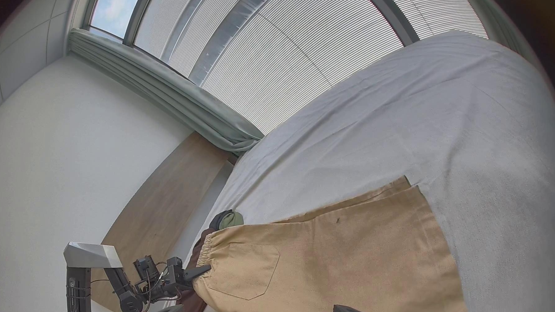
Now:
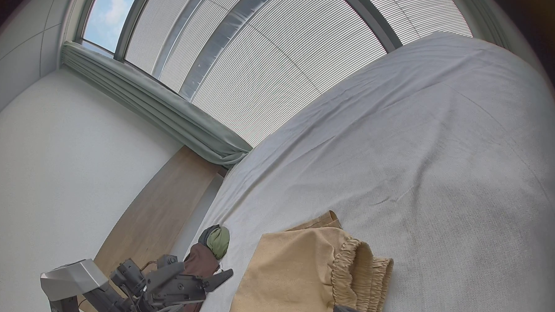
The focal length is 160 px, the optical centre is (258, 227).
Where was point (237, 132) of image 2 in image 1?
[249, 119]
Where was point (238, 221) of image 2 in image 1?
[252, 206]
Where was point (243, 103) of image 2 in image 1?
[256, 90]
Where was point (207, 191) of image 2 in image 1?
[216, 178]
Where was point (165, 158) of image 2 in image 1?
[175, 144]
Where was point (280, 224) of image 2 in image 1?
[302, 207]
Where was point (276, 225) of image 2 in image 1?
[298, 208]
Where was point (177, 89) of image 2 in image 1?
[187, 76]
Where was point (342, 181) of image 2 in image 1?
[369, 164]
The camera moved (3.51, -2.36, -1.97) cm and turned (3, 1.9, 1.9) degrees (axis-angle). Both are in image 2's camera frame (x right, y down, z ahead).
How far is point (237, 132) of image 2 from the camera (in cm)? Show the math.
Same point in image 1: (249, 119)
Lens distortion: too large to triangulate
Estimated depth: about 123.6 cm
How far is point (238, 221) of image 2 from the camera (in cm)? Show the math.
Same point in image 1: (252, 206)
Lens distortion: small
Without the rotation = (252, 206) rotated by (-3, -1.9, -1.9) degrees = (246, 215)
Disparity in x = 246 - 238 = 8 px, too small to triangulate
Estimated depth: about 61.0 cm
